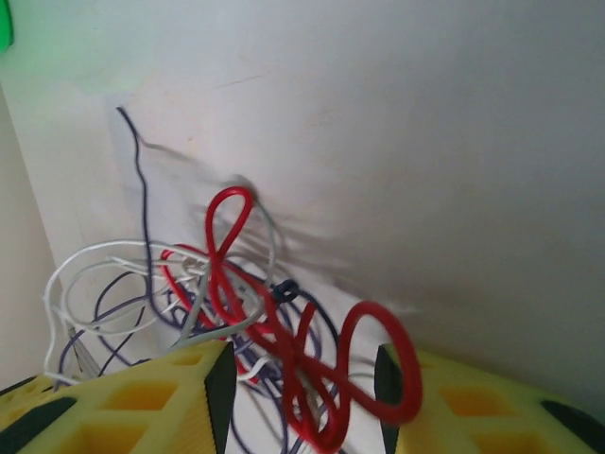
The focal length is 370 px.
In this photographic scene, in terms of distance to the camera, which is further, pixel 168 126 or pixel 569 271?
pixel 168 126

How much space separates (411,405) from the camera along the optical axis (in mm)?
65

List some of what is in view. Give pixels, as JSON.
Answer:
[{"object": "red cable", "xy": [233, 194]}]

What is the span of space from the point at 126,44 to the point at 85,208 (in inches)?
6.93

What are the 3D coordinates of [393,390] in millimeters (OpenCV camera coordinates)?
(19, 34, 76)

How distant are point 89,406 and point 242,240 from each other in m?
0.079

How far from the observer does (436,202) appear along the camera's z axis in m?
0.076

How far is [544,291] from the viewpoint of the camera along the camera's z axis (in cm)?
6.6

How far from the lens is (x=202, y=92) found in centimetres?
12.7

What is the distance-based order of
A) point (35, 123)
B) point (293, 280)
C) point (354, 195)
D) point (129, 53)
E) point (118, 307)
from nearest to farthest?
point (354, 195) < point (293, 280) < point (129, 53) < point (118, 307) < point (35, 123)

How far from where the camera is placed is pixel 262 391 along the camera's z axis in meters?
0.154

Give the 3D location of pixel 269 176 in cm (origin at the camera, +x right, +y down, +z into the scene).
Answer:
(-0.9, -1.5, 11.3)

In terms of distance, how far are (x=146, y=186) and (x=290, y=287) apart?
0.355ft

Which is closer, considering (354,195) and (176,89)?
(354,195)

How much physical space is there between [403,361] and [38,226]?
0.585 metres

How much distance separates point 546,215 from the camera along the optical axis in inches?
2.45

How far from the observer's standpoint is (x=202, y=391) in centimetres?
6.7

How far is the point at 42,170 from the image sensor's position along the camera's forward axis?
38.6 centimetres
